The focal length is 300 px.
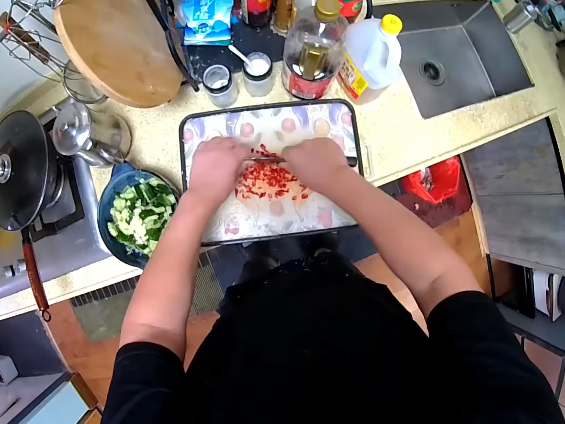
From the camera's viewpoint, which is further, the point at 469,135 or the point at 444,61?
the point at 444,61

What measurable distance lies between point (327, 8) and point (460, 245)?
1.744 meters

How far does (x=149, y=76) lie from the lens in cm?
42.3

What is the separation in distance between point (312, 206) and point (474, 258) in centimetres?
157.9

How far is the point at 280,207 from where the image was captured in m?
0.627

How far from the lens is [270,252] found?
1.452 m

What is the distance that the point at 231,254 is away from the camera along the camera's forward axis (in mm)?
1474

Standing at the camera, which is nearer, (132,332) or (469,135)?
(132,332)

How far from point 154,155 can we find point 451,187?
129.0 cm

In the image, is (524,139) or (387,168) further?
(524,139)

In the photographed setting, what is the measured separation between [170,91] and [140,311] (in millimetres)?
381

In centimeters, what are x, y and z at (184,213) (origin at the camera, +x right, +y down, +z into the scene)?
(-15.0, 0.3, 43.5)

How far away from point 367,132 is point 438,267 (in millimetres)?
393

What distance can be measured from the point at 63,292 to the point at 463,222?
1946 mm

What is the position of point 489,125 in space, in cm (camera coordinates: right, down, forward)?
(59.2, -24.2, 66.6)

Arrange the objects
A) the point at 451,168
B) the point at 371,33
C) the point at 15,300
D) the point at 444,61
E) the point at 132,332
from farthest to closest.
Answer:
the point at 451,168 > the point at 444,61 > the point at 15,300 > the point at 371,33 > the point at 132,332

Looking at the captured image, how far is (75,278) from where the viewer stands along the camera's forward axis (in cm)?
63.4

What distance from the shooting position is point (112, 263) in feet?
2.123

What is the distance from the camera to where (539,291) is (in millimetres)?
1121

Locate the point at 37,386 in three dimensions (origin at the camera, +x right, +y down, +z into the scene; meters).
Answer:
(-1.669, 1.212, 1.199)

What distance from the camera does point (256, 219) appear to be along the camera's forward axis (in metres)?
0.622

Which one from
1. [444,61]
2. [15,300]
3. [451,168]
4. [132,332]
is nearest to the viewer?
[132,332]

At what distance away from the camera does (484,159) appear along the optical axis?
1.342 m
